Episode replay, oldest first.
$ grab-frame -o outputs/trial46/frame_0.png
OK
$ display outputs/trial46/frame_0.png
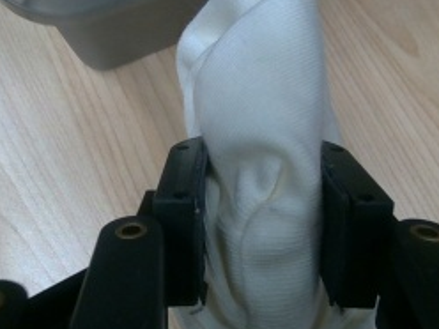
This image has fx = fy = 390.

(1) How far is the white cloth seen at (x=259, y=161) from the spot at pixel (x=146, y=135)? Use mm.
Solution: 100mm
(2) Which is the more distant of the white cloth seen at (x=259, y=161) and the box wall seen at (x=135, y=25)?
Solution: the box wall
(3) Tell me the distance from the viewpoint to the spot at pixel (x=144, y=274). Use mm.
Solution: 61mm
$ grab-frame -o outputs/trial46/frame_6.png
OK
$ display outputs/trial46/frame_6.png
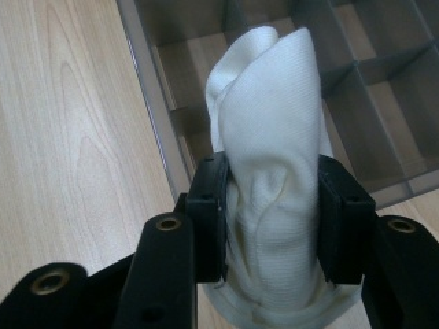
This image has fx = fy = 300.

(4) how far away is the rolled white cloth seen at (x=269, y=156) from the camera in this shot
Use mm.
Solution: 91mm
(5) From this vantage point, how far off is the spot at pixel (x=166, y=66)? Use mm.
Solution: 224mm
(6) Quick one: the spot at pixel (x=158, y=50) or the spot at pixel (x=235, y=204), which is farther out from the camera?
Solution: the spot at pixel (x=158, y=50)
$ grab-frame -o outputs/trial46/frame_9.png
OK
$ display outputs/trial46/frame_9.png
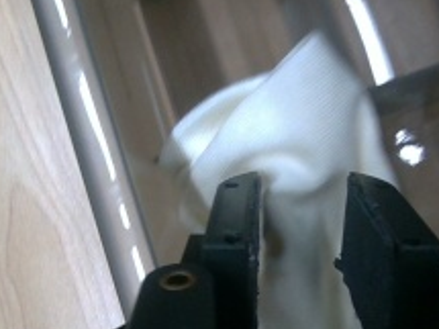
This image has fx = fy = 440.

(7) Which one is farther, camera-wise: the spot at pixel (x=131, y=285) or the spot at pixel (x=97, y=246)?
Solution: the spot at pixel (x=97, y=246)
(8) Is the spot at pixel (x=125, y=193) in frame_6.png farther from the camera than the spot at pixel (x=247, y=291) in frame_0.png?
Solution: yes
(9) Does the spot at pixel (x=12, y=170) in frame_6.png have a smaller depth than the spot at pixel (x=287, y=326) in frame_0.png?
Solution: no
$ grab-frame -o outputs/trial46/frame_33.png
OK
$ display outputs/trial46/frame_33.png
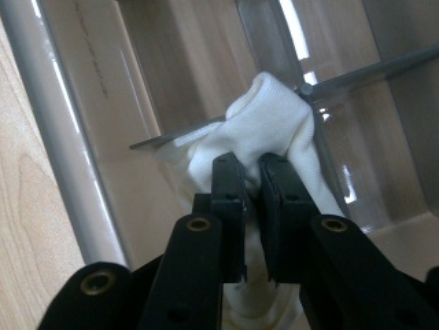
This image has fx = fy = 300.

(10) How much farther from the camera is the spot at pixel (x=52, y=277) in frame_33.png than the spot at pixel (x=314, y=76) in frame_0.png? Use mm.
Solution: 49mm
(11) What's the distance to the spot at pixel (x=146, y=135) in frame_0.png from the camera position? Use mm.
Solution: 182mm
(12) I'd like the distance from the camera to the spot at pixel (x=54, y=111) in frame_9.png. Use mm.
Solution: 178mm
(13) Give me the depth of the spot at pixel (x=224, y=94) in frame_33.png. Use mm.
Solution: 142mm
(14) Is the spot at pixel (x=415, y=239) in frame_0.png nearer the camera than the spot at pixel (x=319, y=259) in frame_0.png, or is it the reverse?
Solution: the spot at pixel (x=415, y=239) in frame_0.png
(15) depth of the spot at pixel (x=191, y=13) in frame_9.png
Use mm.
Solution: 179mm
